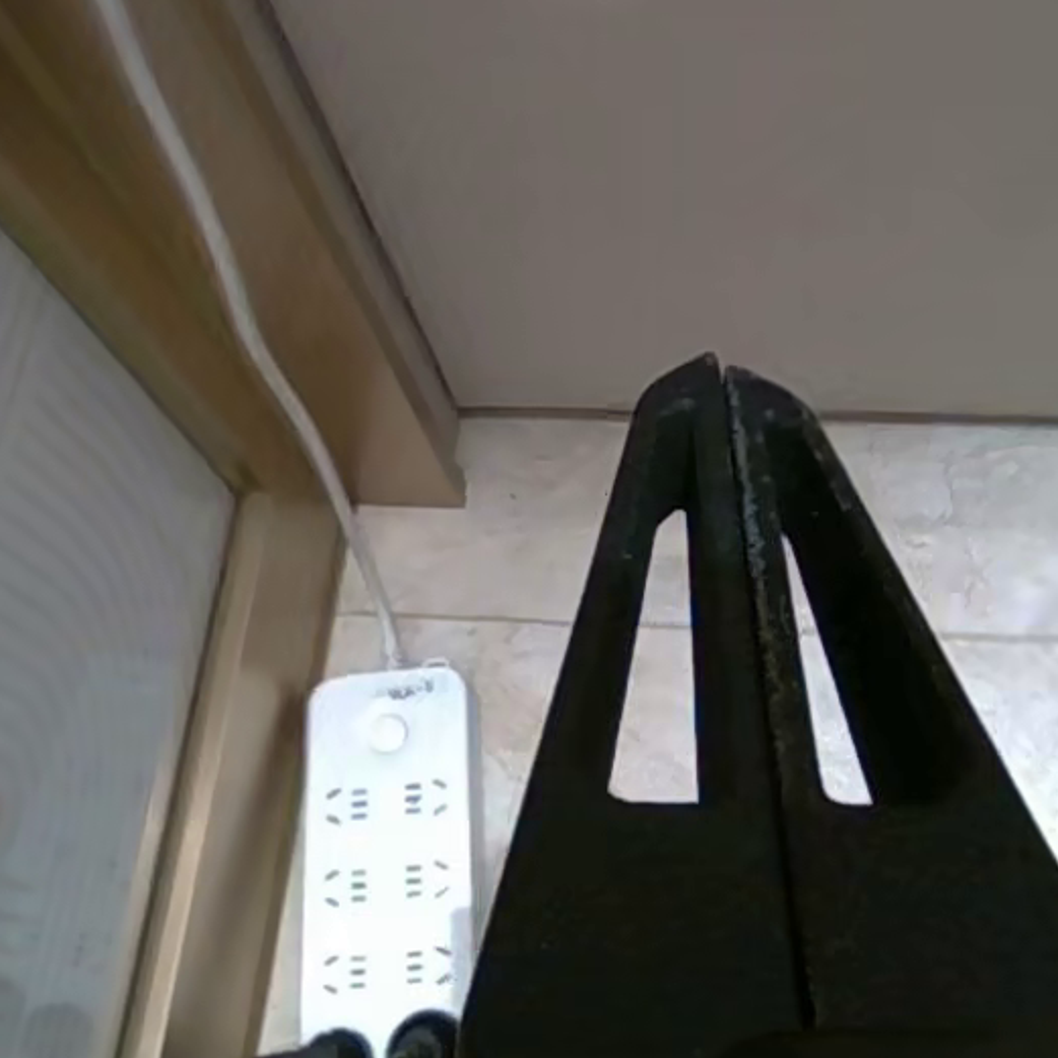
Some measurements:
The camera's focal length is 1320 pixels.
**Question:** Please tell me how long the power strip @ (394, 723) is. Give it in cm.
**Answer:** 19.4 centimetres

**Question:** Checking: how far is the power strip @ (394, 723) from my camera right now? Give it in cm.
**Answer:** 73.8 centimetres

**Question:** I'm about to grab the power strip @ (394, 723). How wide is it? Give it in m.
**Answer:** 0.095 metres

